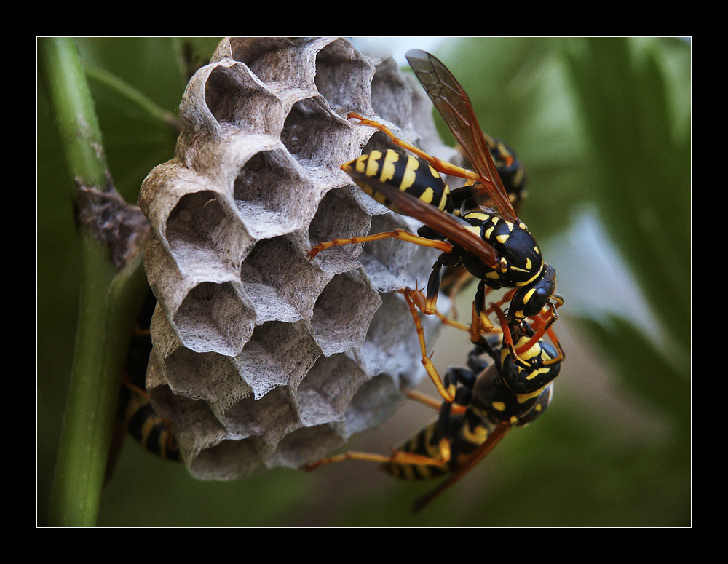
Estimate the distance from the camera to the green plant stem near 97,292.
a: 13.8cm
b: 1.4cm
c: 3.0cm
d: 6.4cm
d
